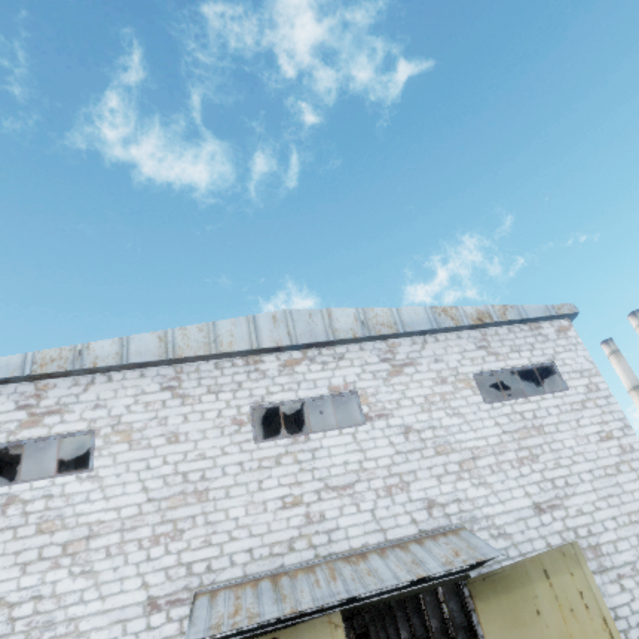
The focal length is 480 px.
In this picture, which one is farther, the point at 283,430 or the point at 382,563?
the point at 283,430

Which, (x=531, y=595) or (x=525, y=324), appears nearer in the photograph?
(x=531, y=595)

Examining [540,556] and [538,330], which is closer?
[540,556]

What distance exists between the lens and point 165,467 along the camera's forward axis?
1144cm

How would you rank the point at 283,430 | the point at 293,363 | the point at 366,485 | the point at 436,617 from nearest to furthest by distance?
the point at 366,485
the point at 293,363
the point at 283,430
the point at 436,617

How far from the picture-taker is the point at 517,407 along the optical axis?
510 inches

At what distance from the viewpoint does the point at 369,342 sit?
14017 millimetres

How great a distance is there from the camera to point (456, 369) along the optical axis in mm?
13631

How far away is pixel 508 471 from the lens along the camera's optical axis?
11.8 metres

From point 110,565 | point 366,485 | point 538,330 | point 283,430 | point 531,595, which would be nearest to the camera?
point 531,595

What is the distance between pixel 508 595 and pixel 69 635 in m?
8.69

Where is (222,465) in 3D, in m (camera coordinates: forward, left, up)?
(11.52, 2.23, -3.54)

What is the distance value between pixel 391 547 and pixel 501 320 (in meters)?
7.84

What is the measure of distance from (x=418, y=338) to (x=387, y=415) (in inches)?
113

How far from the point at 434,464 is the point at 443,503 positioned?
0.99 metres

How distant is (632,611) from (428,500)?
5.30 metres

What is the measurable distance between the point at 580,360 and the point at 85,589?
1420 centimetres

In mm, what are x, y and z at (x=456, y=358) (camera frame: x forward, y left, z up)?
(13868, -4199, -1246)

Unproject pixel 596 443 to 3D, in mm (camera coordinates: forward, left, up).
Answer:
(12388, -7885, -3565)

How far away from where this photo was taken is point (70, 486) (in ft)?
36.4

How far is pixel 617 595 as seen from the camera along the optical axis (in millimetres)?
10011

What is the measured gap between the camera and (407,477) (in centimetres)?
1154

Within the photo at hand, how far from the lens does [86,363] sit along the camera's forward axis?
12.7m
